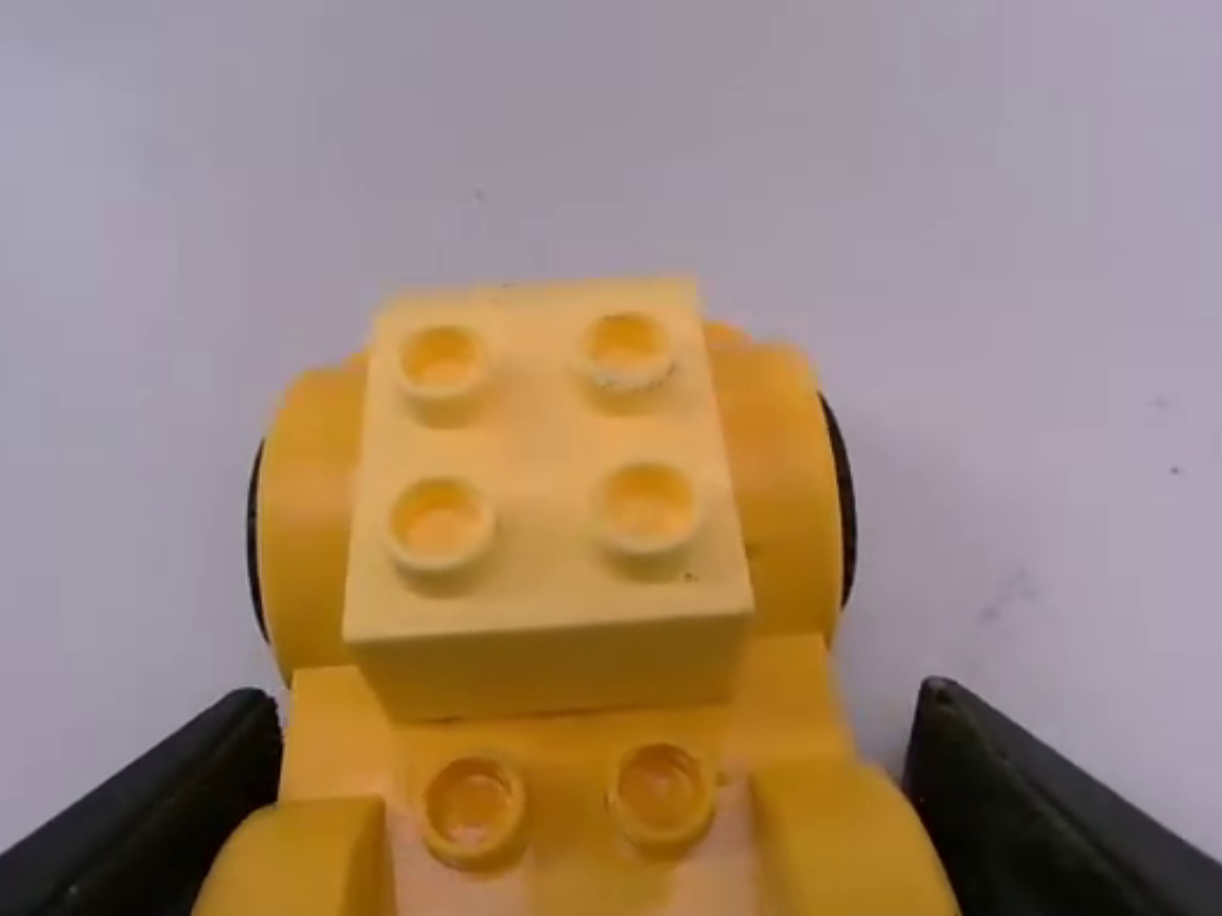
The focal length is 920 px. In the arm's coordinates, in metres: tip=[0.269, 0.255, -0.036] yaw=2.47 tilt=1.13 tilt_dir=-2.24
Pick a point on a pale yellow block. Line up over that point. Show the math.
Pale yellow block: at (550, 615)
Where the gripper would land: (593, 737)
Error right in the picture ≈ -0.003 m
Error up in the picture ≈ -0.001 m
Picture right, in the arm's axes = (cos(yaw), sin(yaw)) = (cos(2.47), sin(2.47)) = (-0.783, 0.622)
Picture up, in the arm's axes = (-sin(yaw), cos(yaw)) = (-0.622, -0.783)
Move = error right * picture right + error up * picture up = -0.003 * (-0.783, 0.622) + (-0.001) * (-0.622, -0.783) = (0.003, -0.001) m
Target = tip + move = (0.269, 0.255) + (0.003, -0.001) = (0.272, 0.254) m
Length of the move = sqrt(0.003^2 + (-0.001)^2) = 0.003 m
Lined up already (within 0.02 m)? 0.003 < 0.02, so yes
